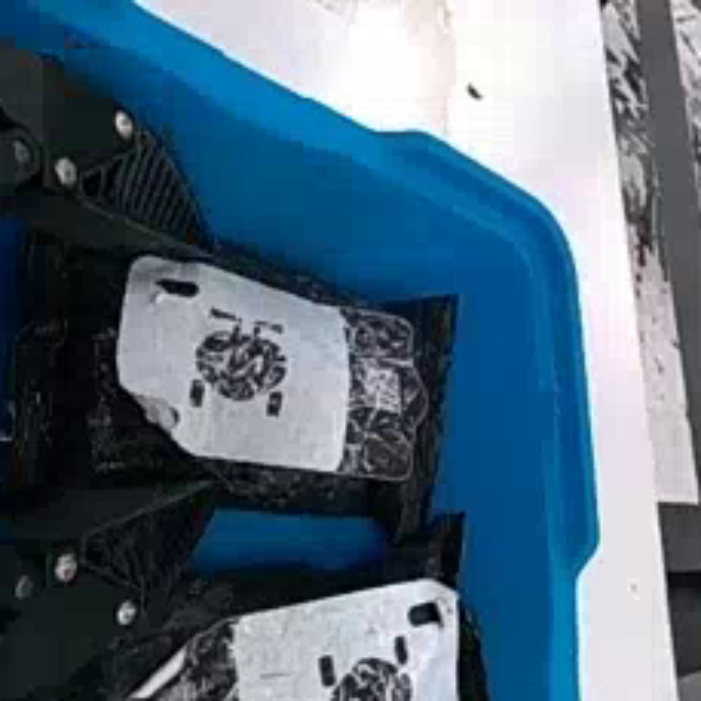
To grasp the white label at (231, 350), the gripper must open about 66 mm.
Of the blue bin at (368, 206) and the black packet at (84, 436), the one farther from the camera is the blue bin.
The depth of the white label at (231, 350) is 181 mm.
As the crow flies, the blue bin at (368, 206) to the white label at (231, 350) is 61 mm.
